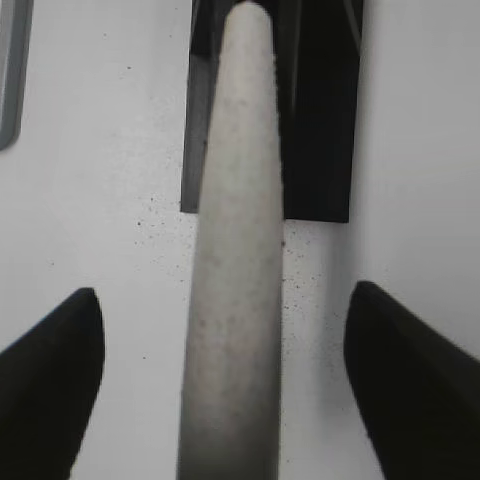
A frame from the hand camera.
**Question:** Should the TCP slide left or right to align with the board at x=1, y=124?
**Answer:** Left!

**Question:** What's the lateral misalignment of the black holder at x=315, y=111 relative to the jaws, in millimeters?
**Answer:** My estimate is 43mm to the right.

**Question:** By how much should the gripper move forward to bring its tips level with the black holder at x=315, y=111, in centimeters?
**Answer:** 12.3cm or so.

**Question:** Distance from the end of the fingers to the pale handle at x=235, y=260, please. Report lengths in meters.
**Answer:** Approximately 0.042m.

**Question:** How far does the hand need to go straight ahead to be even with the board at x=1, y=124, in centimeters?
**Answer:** 13.9cm or so.

